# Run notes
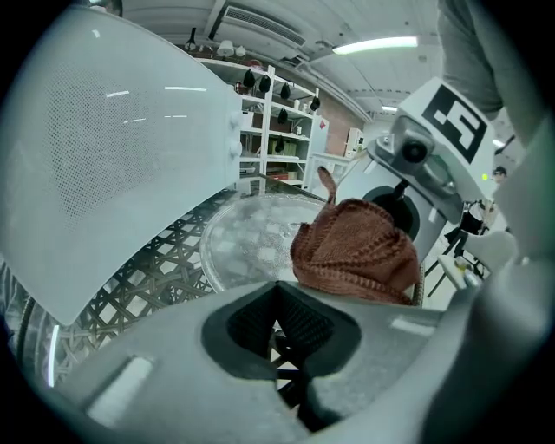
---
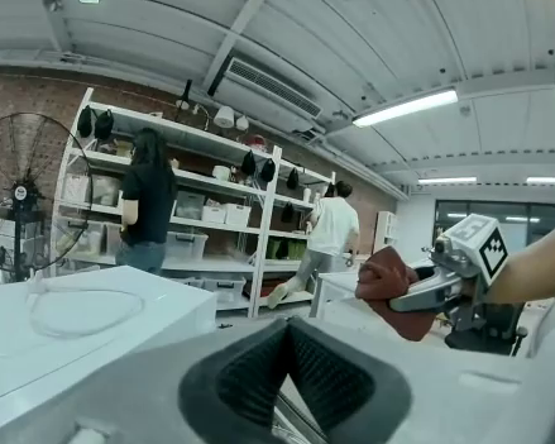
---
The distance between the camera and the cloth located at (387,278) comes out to 0.7 ft.
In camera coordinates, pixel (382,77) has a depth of 5.4 ft.
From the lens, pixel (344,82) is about 6.2 ft away.
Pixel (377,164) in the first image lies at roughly 0.3 ft from the camera.
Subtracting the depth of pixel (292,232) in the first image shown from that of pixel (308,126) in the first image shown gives 6.2 ft.
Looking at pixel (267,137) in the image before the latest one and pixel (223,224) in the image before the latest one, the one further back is pixel (267,137) in the image before the latest one.
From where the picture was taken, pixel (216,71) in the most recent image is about 5.8 ft away.
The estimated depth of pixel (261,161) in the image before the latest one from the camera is 6.0 ft.
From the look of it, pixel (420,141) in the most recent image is 8.6 ft from the camera.
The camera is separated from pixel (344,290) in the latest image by 3.8 ft.
